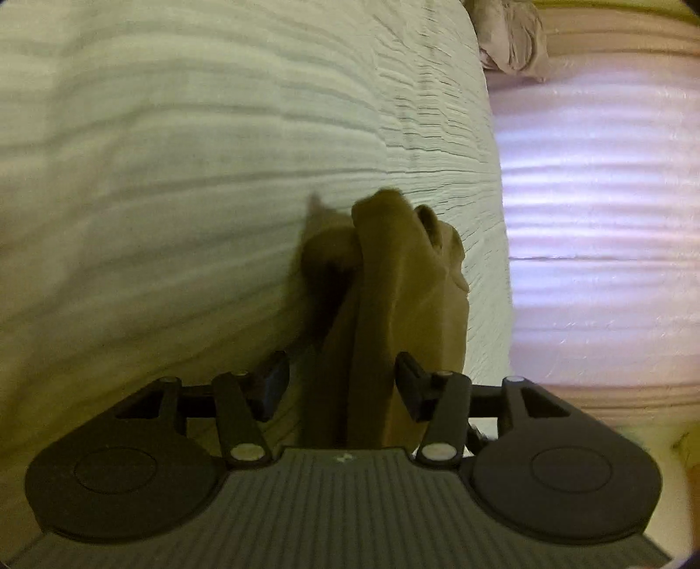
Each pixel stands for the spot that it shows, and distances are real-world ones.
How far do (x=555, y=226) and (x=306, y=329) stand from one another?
1.860 metres

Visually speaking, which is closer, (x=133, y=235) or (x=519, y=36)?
(x=133, y=235)

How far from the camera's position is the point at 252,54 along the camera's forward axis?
0.358 ft

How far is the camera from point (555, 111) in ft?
4.308

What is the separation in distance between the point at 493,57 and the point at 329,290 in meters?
1.417

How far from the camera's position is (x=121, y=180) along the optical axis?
75mm

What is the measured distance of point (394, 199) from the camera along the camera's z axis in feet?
0.512

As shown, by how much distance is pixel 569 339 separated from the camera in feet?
5.310

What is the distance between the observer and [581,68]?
112.7cm

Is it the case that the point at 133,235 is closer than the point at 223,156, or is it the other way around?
the point at 133,235

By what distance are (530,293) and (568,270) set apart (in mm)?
274

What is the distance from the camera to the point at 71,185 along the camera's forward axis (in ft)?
0.202

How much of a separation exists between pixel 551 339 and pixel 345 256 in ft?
6.633

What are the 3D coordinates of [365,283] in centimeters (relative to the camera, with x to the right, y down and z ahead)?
(1.1, -0.2, 14.6)

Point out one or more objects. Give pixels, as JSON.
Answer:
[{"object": "brown garment", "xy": [393, 306]}]

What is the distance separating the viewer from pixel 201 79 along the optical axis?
9.2 centimetres

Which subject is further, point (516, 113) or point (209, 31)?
point (516, 113)

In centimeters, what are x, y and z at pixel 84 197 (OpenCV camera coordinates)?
(-6.9, -2.4, 6.6)
